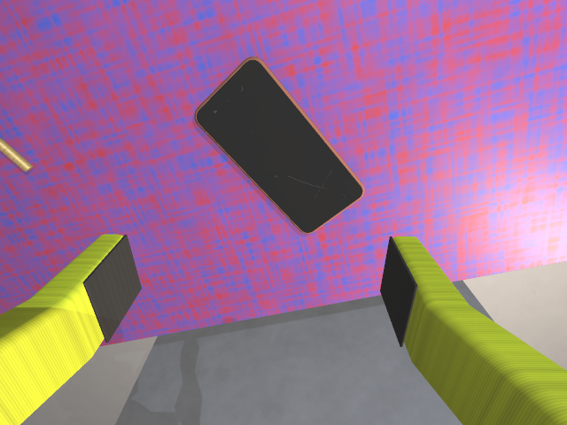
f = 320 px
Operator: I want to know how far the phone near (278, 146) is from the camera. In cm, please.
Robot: 24.7 centimetres
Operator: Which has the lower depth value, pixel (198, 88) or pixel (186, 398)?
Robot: pixel (198, 88)
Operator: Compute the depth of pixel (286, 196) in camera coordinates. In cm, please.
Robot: 26.6 centimetres
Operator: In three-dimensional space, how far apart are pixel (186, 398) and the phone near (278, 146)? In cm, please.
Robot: 65.1 centimetres
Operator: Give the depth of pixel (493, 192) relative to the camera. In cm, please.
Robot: 26.9 centimetres
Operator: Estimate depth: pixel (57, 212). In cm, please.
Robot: 28.7 centimetres
